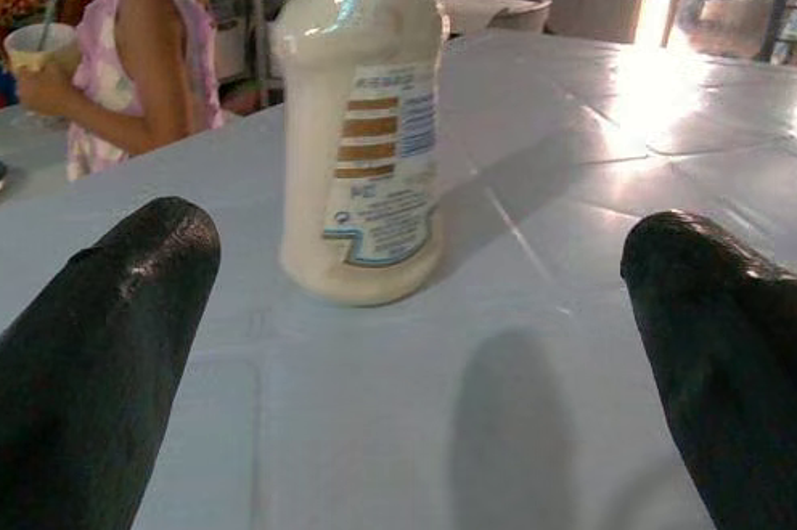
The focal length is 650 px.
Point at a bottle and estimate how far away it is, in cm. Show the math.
Position in the image: (359, 89)
Opposite edges: (283, 82), (437, 82)
Size in the image = 437 - 283 = 154 px
True size: about 4.8 cm
Depth = focal length * true size / size in the image = 650 * 4.8 / 154 = 20.3 cm
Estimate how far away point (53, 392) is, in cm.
6.1
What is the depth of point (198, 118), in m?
0.82
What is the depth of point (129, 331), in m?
0.07
